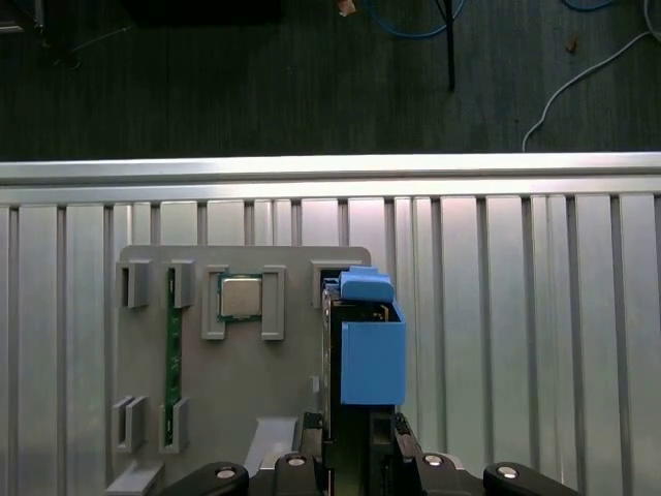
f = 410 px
Query: Range to the tray at (280, 393)?
Result: roughly 33.1 centimeters
Query: What's the distance from my viewpoint to the spot at (561, 121)?
Result: roughly 120.0 centimeters
Query: Distance of the processor chip at (243, 300) from the lens?
Result: roughly 32.3 centimeters
Query: dist the memory stick at (174, 357) to the tray at (280, 393)?
Result: roughly 8.9 centimeters
Query: Seen from the camera, which is farther off, the spot at (164, 155) or the disk at (371, 357)?
Result: the spot at (164, 155)
Query: Say how far the disk at (371, 357) is from the processor chip at (243, 300).
Result: roughly 22.4 centimeters
